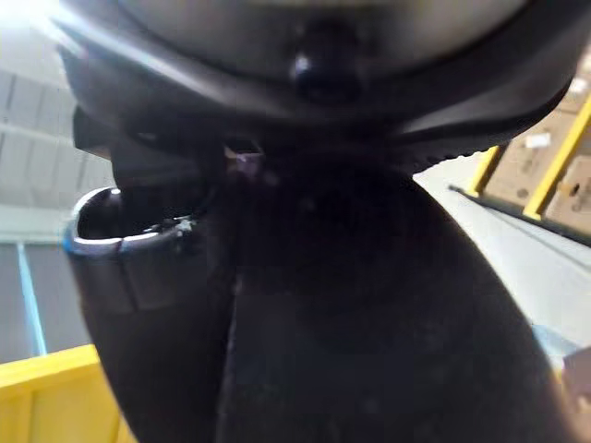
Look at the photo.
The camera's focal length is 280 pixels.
### Along the viewing direction, how far away is the spot at pixel <146, 379>? Round it. Use a full sentence.
Seen from the camera, the spot at pixel <146, 379> lies at a depth of 6 cm.

### Range to the spot at pixel <203, 205>? Round it. Use a full sentence.
The photo places the spot at pixel <203, 205> at a depth of 7 cm.

### Is the spot at pixel <233, 360> at less than 3.8 cm from the camera? Write 1 for yes and 0 for no.
0

### The spot at pixel <486, 292>: more than 4.7 cm from the lens or not? Write 1 for yes and 0 for no.
1

